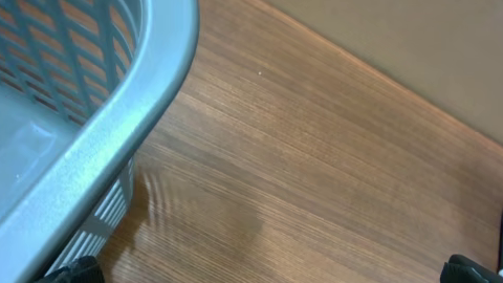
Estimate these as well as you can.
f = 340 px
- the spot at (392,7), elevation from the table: 4 inches
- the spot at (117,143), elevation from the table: 11 inches
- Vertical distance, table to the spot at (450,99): 1 inch
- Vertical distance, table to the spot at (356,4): 3 inches
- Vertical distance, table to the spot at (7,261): 11 inches
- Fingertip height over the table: 11 inches
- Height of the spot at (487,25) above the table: 6 inches
